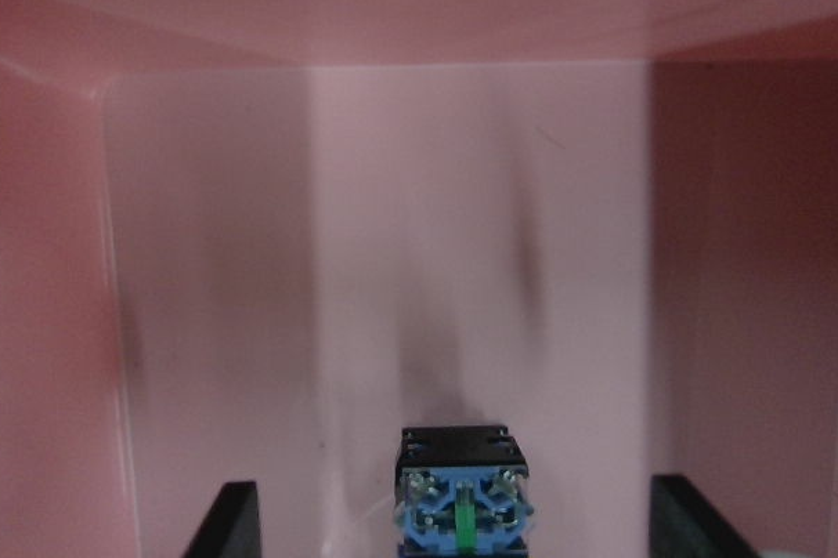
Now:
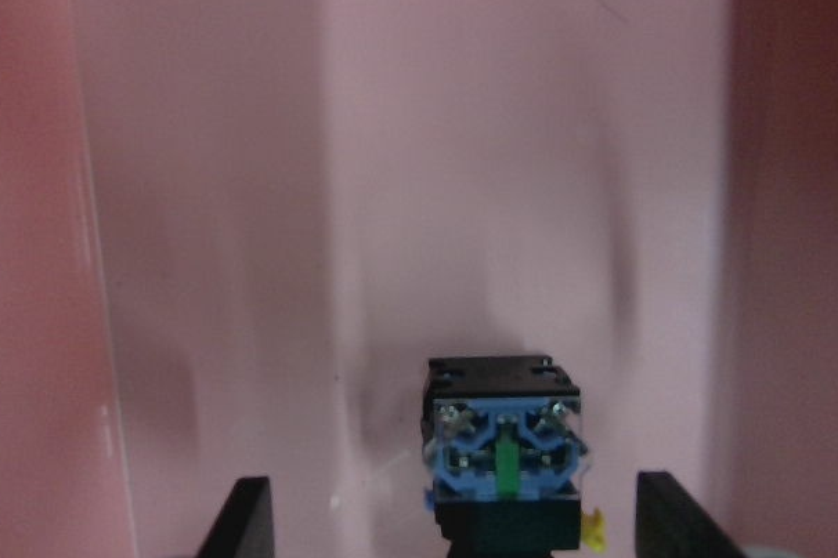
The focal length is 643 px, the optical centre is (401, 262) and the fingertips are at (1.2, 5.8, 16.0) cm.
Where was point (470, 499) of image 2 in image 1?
[435, 553]
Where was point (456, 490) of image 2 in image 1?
[423, 546]
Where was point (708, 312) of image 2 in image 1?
[639, 388]
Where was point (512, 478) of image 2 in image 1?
[470, 535]
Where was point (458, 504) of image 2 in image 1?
out of view
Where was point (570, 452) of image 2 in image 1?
[519, 512]
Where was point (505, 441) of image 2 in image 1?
[463, 503]
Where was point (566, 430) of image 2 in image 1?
[515, 493]
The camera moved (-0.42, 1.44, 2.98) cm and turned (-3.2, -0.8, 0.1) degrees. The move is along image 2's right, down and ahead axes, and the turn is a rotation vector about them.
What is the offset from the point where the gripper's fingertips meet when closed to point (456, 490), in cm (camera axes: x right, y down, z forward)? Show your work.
Same point in image 1: (423, 546)
Lens distortion: small
With the camera's turn undone = (423, 546) rotated by (3.2, 0.8, -0.1) degrees = (432, 504)
Disparity in x = 432 − 456 = -24 px
Pixels from centre = 432 − 401 = 31 px
Depth = (focal length × move right − pixels from centre × move ahead) ÷ disparity = (643 × (-0.42) − 31 × 2.98) ÷ (-24) = (-270.06 − 92.38) ÷ (-24) = -362.44 ÷ (-24) = 15.1 cm
Right of the camera = (x − centre x) × depth ÷ focal length = (456 − 401) × 15.1 ÷ 643 = 1.3 cm
Down from the camera = (y − centre y) × depth ÷ focal length = (490 − 262) × 15.1 ÷ 643 = 5.4 cm
From the fingertips = (right, down, depth) − fingertips = (1.3, 5.4, 15.1) − (1.2, 5.8, 16.0) = (0.1, -0.4, -0.9) cm
Between the fingers? yes
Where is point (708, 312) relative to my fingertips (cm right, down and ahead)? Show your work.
Same point in image 1: (639, 388)
Lens distortion: small
With the camera's turn undone = (639, 388) rotated by (3.2, 0.8, -0.1) degrees = (647, 351)
Disparity in x = 647 − 708 = -61 px
Pixels from centre = 647 − 401 = 246 px
Depth = (focal length × move right − pixels from centre × move ahead) ÷ disparity = (643 × (-0.42) − 246 × 2.98) ÷ (-61) = (-270.06 − 733.08) ÷ (-61) = -1003.14 ÷ (-61) = 16.4 cm
Right of the camera = (x − centre x) × depth ÷ focal length = (708 − 401) × 16.4 ÷ 643 = 7.8 cm
Down from the camera = (y − centre y) × depth ÷ focal length = (312 − 262) × 16.4 ÷ 643 = 1.3 cm
From the fingertips = (right, down, depth) − fingertips = (7.8, 1.3, 16.4) − (1.2, 5.8, 16.0) = (6.6, -4.5, 0.4) cm
Between the fingers? no
